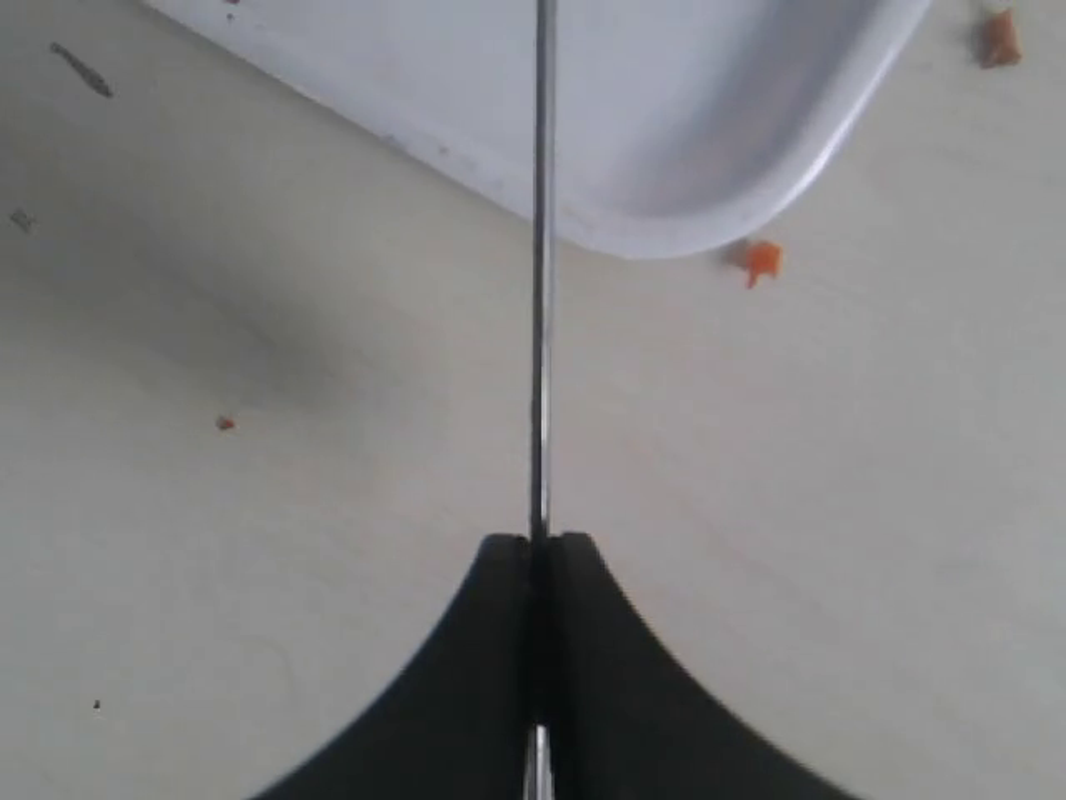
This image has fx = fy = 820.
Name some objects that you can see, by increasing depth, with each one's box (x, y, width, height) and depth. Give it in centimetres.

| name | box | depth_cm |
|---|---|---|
| small orange piece | [981, 8, 40, 60] | 12.8 |
| white plastic tray | [145, 0, 783, 257] | 13.7 |
| small orange piece | [745, 240, 38, 48] | 14.1 |

